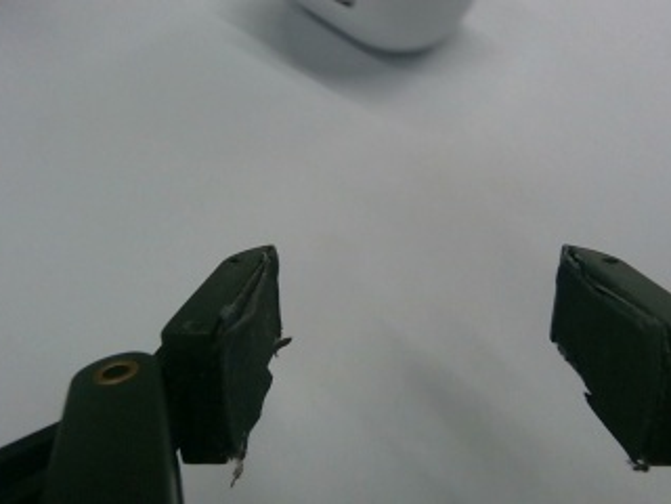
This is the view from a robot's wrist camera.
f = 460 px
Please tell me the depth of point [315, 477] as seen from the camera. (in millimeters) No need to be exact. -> approximately 138 millimeters
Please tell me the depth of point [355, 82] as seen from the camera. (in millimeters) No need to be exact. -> approximately 232 millimeters
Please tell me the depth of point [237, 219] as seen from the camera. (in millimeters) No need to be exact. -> approximately 192 millimeters
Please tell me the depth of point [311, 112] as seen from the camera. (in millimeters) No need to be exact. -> approximately 223 millimeters
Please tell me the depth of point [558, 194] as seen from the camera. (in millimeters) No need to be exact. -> approximately 184 millimeters
